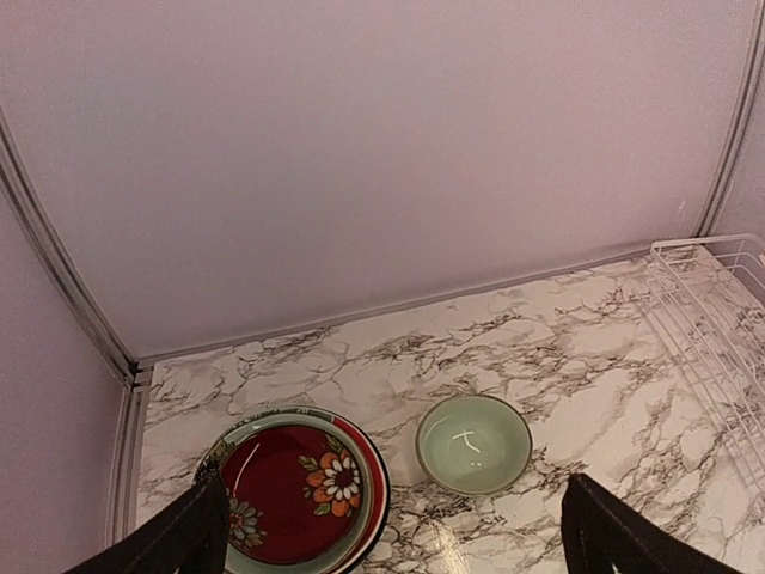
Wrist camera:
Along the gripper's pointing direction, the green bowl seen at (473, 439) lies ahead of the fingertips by 259 mm.
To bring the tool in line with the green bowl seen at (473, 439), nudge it right.
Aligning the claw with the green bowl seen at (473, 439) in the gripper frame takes 92 mm to the right and 238 mm down.
